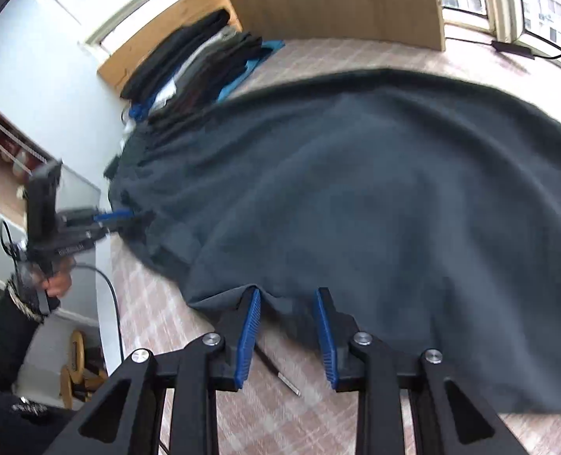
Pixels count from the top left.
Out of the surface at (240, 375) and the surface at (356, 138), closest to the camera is the surface at (240, 375).
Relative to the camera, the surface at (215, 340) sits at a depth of 7 centimeters.
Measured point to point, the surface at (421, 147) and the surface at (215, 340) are 18 centimeters apart.
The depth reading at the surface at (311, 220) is 16 centimeters.
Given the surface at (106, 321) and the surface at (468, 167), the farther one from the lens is the surface at (106, 321).
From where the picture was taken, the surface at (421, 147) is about 15 centimeters away.
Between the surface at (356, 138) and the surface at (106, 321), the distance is 38 centimeters.
